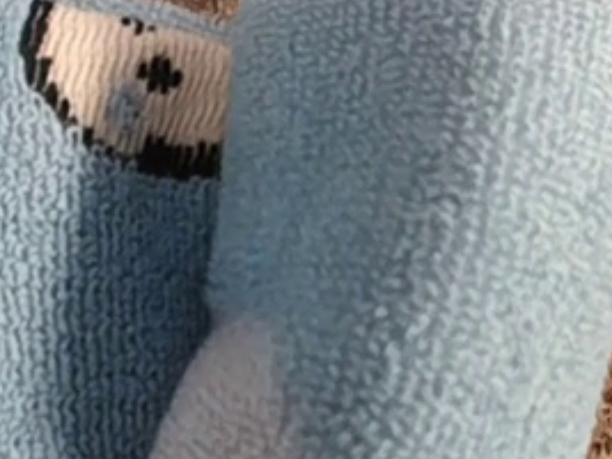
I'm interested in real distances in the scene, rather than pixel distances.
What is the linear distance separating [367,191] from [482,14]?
0.020m

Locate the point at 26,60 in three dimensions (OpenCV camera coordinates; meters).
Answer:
(-0.034, -0.021, 0.091)

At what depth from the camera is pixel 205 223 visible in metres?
0.102

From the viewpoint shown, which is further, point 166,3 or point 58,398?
point 166,3

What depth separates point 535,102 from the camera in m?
0.072

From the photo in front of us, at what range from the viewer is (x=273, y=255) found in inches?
3.27

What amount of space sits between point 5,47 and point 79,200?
21 millimetres

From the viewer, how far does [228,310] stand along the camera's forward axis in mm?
87

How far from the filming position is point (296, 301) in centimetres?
8.0

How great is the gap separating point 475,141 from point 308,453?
0.034m

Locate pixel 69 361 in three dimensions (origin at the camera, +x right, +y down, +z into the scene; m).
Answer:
(-0.029, 0.016, 0.092)

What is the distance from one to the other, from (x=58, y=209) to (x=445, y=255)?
48 mm

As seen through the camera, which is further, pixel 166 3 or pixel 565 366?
pixel 166 3

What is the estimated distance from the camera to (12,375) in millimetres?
87

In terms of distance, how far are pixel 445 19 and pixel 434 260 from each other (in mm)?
23

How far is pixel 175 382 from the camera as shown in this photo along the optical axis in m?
0.098

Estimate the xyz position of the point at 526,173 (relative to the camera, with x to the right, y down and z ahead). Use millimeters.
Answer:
(20, -5, 72)

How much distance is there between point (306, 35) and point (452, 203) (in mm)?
25

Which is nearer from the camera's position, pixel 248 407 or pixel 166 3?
pixel 248 407

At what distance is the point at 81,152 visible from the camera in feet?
0.311

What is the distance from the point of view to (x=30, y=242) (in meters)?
0.090
